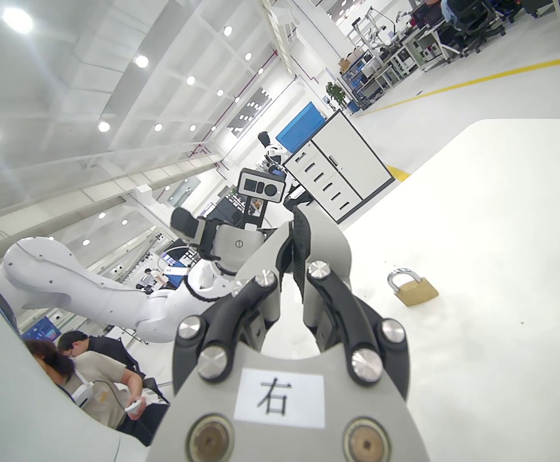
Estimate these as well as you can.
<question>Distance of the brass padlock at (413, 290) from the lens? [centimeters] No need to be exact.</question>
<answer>26cm</answer>
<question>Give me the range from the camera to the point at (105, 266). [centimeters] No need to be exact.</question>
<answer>576cm</answer>
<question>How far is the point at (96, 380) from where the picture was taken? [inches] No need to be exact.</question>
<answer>34in</answer>
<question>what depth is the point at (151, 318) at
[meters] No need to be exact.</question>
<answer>0.43m</answer>
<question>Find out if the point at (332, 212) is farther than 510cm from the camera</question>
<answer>No</answer>
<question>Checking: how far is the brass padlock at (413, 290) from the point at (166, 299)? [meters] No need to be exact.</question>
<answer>0.48m</answer>
